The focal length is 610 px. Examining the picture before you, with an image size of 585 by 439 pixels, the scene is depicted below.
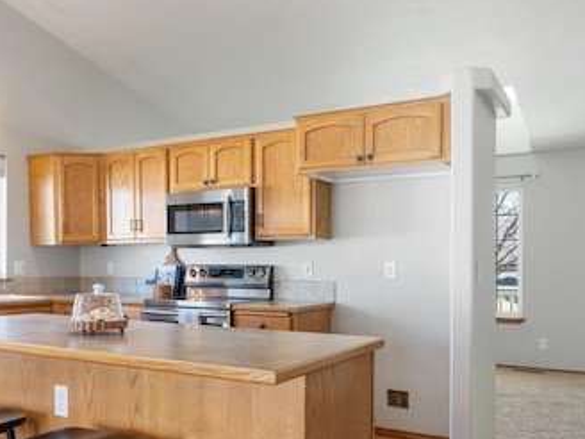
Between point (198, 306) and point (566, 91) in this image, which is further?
point (566, 91)

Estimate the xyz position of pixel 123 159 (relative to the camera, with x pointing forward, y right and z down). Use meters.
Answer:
(5.00, -1.41, -0.50)

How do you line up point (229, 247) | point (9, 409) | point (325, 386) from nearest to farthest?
point (325, 386)
point (9, 409)
point (229, 247)

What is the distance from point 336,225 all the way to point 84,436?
2.81 metres

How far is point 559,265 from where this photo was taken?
6.90m

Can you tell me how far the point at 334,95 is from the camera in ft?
18.1

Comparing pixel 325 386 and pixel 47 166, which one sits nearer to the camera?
pixel 325 386

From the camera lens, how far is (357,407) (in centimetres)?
212

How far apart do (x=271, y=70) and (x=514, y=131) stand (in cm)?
241

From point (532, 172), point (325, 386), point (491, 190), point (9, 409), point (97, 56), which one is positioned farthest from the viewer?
point (532, 172)

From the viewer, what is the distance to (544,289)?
6951 millimetres

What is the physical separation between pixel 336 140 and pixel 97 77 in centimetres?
300

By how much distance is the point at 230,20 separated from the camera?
4.70 meters

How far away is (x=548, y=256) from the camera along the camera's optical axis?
273 inches

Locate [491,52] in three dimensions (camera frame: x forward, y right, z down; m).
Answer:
(4.68, 1.36, -1.16)

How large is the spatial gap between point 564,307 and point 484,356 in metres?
3.61

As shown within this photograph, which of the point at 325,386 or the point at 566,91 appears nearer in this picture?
the point at 325,386

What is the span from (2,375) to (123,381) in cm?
65

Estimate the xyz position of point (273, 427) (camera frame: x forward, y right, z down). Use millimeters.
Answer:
(1760, -57, 604)

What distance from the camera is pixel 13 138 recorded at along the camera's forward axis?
4.94 meters

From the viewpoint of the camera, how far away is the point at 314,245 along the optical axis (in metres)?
4.47

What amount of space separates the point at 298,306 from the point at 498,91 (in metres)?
1.71

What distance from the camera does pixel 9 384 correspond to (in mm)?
2268
